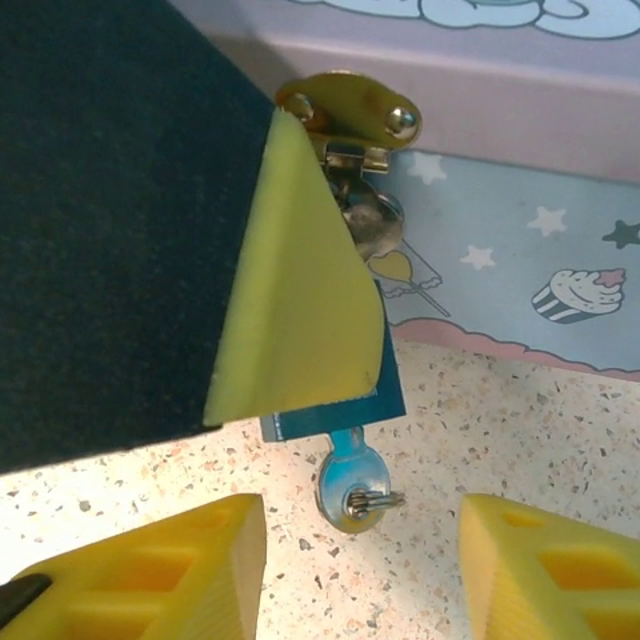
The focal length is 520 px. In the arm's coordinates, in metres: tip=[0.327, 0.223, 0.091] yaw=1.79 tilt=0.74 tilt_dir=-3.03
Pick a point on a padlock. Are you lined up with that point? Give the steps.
Padlock: pixel (334, 414)
Going straight down, the gripper lands at: (361, 519)
Error right in the image ≈ -0.006 m
Error up in the image ≈ 0.017 m
Image right, in the arm's axes = (cos(yaw), sin(yaw)) = (cos(1.79), sin(1.79)) = (-0.217, 0.976)
Image up, in the arm's axes = (-sin(yaw), cos(yaw)) = (-0.976, -0.217)
Move = error right × image right + error up × image up = -0.006 × (-0.217, 0.976) + 0.017 × (-0.976, -0.217) = (-0.015, -0.010) m
Target = tip + move = (0.327, 0.223) + (-0.015, -0.010) = (0.312, 0.213) m
Length of the move = √((-0.015)² + (-0.010)²) = 0.018 m
Lined up (within 0.02 m)? 0.018 < 0.02, so yes
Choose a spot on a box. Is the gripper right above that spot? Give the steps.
Box: pixel (566, 200)
Going straight down, the gripper lands at: (361, 519)
Error right in the image ≈ 0.032 m
Error up in the image ≈ 0.051 m
Image right, in the arm's axes = (cos(yaw), sin(yaw)) = (cos(1.79), sin(1.79)) = (-0.217, 0.976)
Image up, in the arm's axes = (-sin(yaw), cos(yaw)) = (-0.976, -0.217)
Move = error right × image right + error up × image up = 0.032 × (-0.217, 0.976) + 0.051 × (-0.976, -0.217) = (-0.057, 0.020) m
Target = tip + move = (0.327, 0.223) + (-0.057, 0.020) = (0.270, 0.243) m
Length of the move = √((-0.057)² + 0.020²) = 0.060 m
Lined up (within 0.02 m)? 0.060 ≥ 0.02, so no
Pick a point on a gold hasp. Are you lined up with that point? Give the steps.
Gold hasp: pixel (352, 110)
Going straight down, the gripper lands at: (361, 519)
Error right in the image ≈ -0.004 m
Error up in the image ≈ 0.061 m
Image right, in the arm's axes = (cos(yaw), sin(yaw)) = (cos(1.79), sin(1.79)) = (-0.217, 0.976)
Image up, in the arm's axes = (-sin(yaw), cos(yaw)) = (-0.976, -0.217)
Move = error right × image right + error up × image up = -0.004 × (-0.217, 0.976) + 0.061 × (-0.976, -0.217) = (-0.059, -0.017) m
Target = tip + move = (0.327, 0.223) + (-0.059, -0.017) = (0.268, 0.206) m
Length of the move = √((-0.059)² + (-0.017)²) = 0.061 m
Lined up (within 0.02 m)? 0.061 ≥ 0.02, so no
